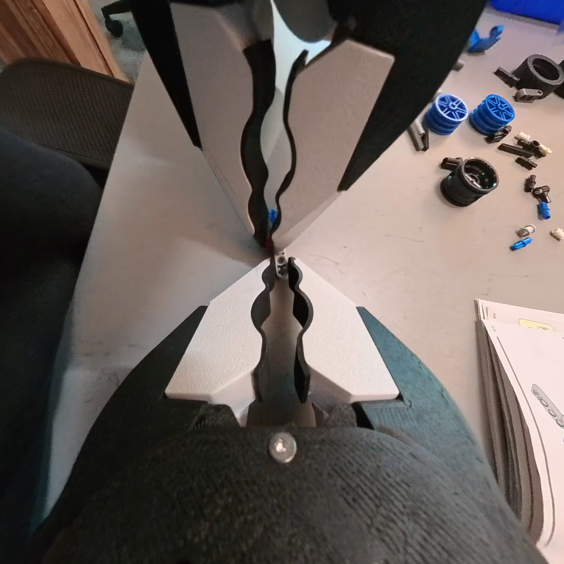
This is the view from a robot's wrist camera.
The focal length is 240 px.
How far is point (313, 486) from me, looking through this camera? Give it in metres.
Around 0.044 metres.
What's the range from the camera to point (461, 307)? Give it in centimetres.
16.7 centimetres.
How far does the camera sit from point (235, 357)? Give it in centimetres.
7.3 centimetres.
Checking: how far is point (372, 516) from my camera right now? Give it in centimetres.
4.1 centimetres from the camera.
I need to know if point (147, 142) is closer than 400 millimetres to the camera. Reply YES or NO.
YES
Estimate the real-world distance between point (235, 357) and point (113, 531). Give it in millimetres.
They're about 41 millimetres apart.
